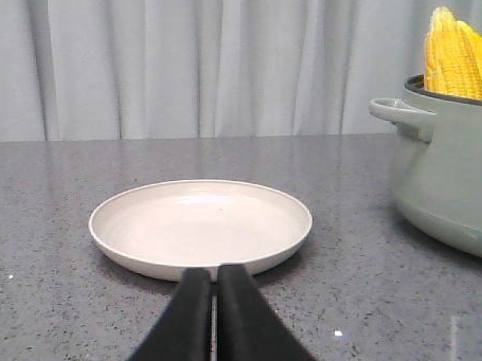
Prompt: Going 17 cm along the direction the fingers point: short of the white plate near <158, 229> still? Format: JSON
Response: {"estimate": true}

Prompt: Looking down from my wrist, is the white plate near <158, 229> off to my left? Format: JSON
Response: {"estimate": true}

